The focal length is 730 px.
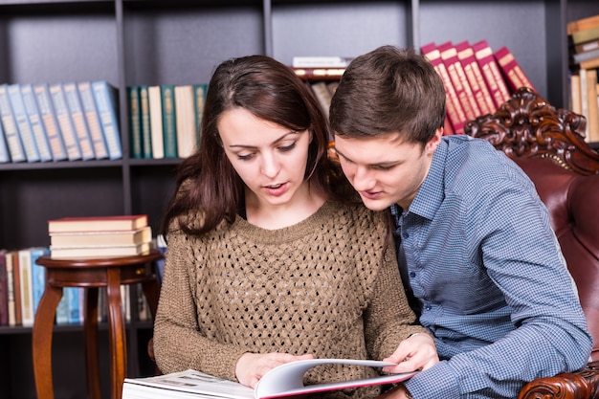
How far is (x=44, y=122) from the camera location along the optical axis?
2.58 metres

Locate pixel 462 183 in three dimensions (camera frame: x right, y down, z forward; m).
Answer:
(0.28, -0.03, 1.26)

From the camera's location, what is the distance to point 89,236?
205 centimetres

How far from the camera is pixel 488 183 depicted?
122 cm

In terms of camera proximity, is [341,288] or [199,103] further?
[199,103]

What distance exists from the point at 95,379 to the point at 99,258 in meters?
0.54

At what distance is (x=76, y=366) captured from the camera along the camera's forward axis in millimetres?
2967

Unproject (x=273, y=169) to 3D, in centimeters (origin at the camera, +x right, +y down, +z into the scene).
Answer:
(-5, -5, 133)

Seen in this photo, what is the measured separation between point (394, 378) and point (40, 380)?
1.45 m

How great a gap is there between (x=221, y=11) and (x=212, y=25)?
7 centimetres

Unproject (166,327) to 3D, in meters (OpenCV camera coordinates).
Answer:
(-0.27, 0.26, 1.47)

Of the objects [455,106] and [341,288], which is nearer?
[341,288]

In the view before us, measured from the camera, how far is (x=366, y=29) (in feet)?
9.36

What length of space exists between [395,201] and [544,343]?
361mm

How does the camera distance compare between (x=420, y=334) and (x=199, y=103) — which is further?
(x=199, y=103)

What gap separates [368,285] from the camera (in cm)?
149

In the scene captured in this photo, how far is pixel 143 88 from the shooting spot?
262 cm

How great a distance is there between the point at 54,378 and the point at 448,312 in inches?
82.0

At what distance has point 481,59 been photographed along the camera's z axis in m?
2.53

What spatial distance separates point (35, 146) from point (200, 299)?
4.51 ft

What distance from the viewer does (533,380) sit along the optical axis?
111 centimetres
